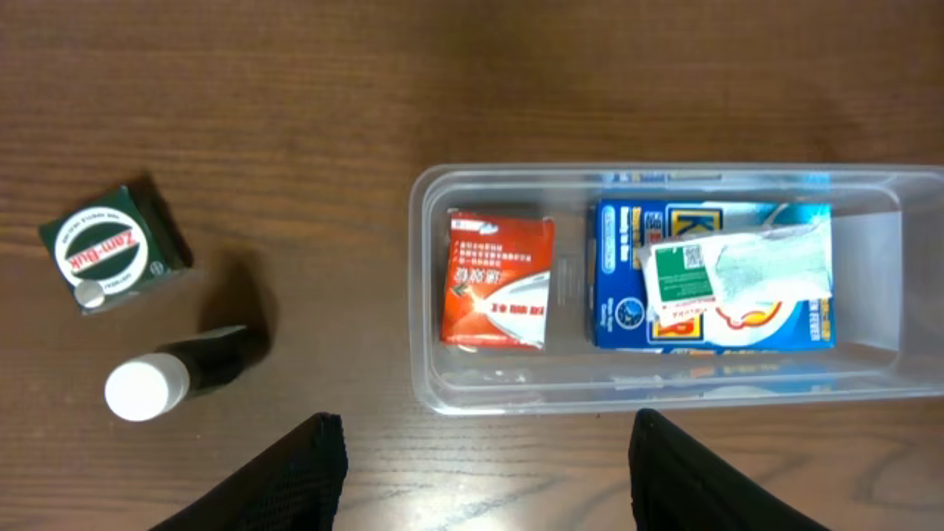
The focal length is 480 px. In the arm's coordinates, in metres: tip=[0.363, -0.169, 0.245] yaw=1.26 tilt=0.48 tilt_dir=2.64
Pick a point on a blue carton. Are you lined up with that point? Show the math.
Blue carton: at (623, 295)
Going straight down, the gripper lands at: (440, 324)
Error right in the picture ≈ 0.124 m
Error up in the picture ≈ 0.019 m
Picture right, in the arm's axes = (cos(yaw), sin(yaw)) = (cos(1.26), sin(1.26)) = (0.306, 0.952)
Picture up, in the arm's axes = (-sin(yaw), cos(yaw)) = (-0.952, 0.306)
Move = error right * picture right + error up * picture up = 0.124 * (0.306, 0.952) + 0.019 * (-0.952, 0.306) = (0.020, 0.124) m
Target = tip + move = (0.363, -0.169) + (0.020, 0.124) = (0.383, -0.045) m
Distance to move = sqrt(0.020^2 + 0.124^2) = 0.126 m
Lined up (within 0.02 m)? 0.126 >= 0.02, so no
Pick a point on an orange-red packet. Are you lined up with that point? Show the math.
Orange-red packet: at (499, 278)
Going straight down, the gripper lands at: (440, 324)
Error right in the picture ≈ 0.038 m
Error up in the picture ≈ 0.030 m
Picture right, in the arm's axes = (cos(yaw), sin(yaw)) = (cos(1.26), sin(1.26)) = (0.306, 0.952)
Picture up, in the arm's axes = (-sin(yaw), cos(yaw)) = (-0.952, 0.306)
Move = error right * picture right + error up * picture up = 0.038 * (0.306, 0.952) + 0.030 * (-0.952, 0.306) = (-0.017, 0.045) m
Target = tip + move = (0.363, -0.169) + (-0.017, 0.045) = (0.346, -0.124) m
Distance to move = sqrt((-0.017)^2 + 0.045^2) = 0.048 m
Lined up (within 0.02 m)? 0.048 >= 0.02, so no
